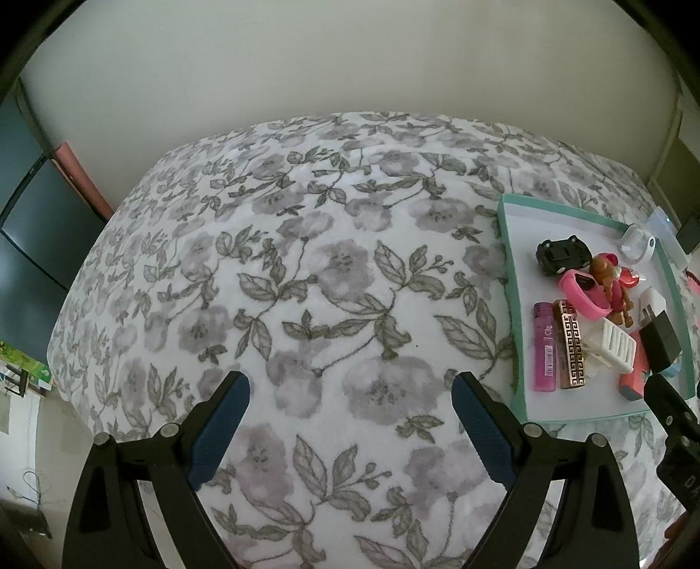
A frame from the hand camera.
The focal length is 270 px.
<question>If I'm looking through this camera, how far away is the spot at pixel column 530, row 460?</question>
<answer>5 cm</answer>
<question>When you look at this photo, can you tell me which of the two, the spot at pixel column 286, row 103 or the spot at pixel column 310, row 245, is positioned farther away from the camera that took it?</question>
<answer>the spot at pixel column 286, row 103</answer>
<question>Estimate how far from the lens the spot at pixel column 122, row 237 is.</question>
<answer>41 cm</answer>
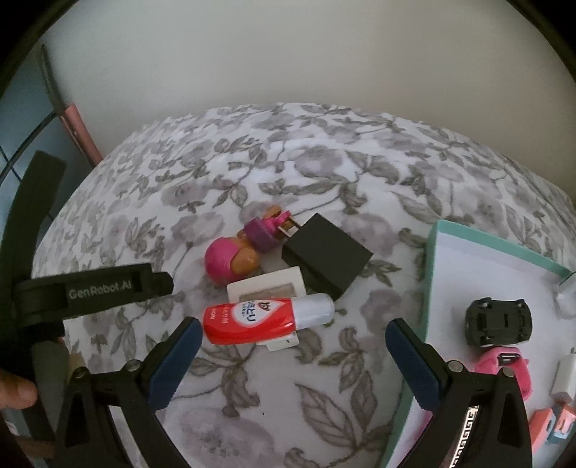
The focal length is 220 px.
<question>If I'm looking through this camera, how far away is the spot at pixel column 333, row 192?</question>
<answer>21 cm</answer>
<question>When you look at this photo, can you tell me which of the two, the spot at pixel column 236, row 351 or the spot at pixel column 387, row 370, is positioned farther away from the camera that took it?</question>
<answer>the spot at pixel column 236, row 351</answer>
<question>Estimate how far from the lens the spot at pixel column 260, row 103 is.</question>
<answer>39 cm</answer>
